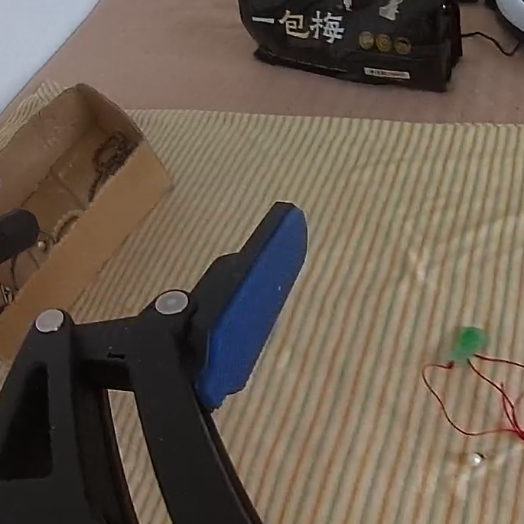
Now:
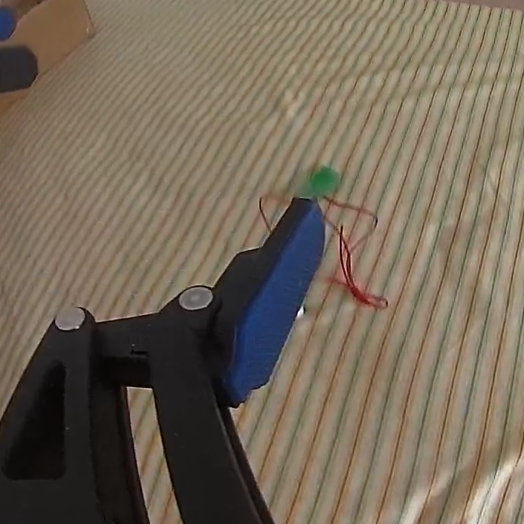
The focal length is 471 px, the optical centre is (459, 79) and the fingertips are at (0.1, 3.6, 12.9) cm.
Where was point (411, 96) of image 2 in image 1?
out of view
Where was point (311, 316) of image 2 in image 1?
[487, 460]
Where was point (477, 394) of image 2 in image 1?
out of view
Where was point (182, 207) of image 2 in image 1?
[337, 381]
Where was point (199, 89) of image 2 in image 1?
[317, 252]
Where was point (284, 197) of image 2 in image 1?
[437, 361]
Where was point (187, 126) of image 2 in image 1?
[318, 295]
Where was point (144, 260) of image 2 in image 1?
[313, 437]
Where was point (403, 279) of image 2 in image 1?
out of view
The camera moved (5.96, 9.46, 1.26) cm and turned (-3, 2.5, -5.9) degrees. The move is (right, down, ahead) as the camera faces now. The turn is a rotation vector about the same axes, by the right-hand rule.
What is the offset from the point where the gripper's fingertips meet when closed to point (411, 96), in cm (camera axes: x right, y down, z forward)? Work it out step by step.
Same point in image 1: out of view, so can't triangulate
Depth by eye ≈ 32.5 cm
Right of the camera = (x − centre x) × depth / focal length = (411 − 459) × 32.5 / 471 = -3.3 cm
Down from the camera = (y − centre y) × depth / focal length = (96 − 79) × 32.5 / 471 = 1.2 cm
Offset = (right, down, depth) − fingertips = (-3.3, 1.2, 32.5) − (0.1, 3.6, 12.9) = (-3.4, -2.4, 19.6) cm
Would closing now pinch that exact spot? no
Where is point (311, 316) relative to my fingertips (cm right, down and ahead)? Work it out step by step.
Same point in image 1: (487, 460)
Lens distortion: too large to triangulate
Depth by eye ≈ 21.0 cm
Right of the camera ≈ -7.6 cm
Down from the camera ≈ 12.1 cm
Offset = (right, down, depth) − fingertips = (-7.6, 12.1, 21.0) − (0.1, 3.6, 12.9) = (-7.7, 8.5, 8.1) cm
Would closing now pinch that exact spot? no
